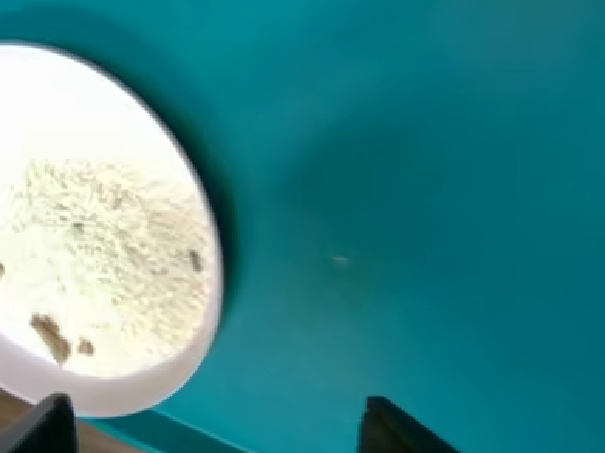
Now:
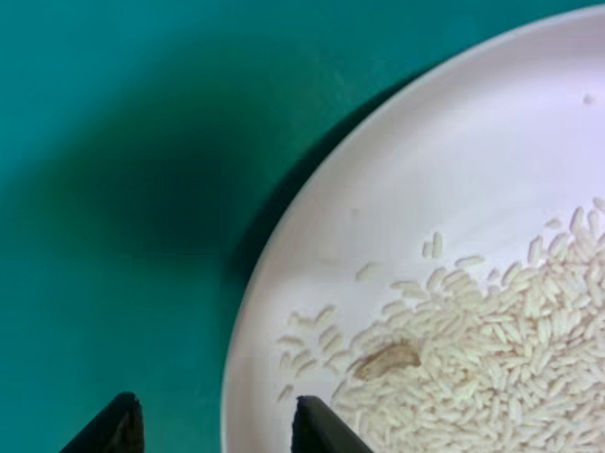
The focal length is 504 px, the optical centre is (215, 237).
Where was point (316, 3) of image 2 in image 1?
out of view
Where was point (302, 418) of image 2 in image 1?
on the gripper
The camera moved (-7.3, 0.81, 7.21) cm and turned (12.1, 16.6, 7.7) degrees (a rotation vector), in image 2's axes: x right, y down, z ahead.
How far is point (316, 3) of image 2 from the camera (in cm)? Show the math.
Same point in image 1: out of view, so can't triangulate
Depth by eye ≈ 12.9 cm
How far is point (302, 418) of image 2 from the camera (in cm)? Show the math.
Same point in image 1: it moves with the camera, so can't triangulate
Depth by eye ≈ 8.7 cm
